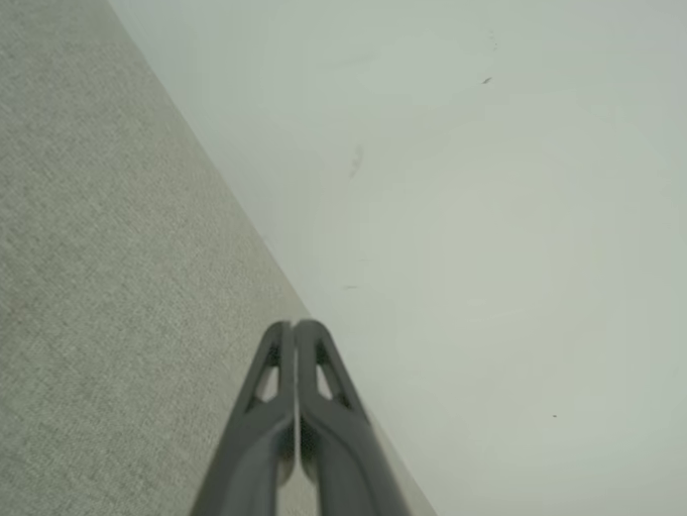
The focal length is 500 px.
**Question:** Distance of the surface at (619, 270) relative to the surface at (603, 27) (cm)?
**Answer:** 30.7 centimeters

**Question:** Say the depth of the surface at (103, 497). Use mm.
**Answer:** 159 millimeters

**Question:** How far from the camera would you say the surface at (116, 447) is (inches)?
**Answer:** 6.8 inches

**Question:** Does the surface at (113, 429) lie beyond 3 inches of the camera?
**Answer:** yes

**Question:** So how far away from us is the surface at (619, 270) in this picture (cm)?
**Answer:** 67.9 centimeters

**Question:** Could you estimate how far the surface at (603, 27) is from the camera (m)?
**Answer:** 0.519 meters

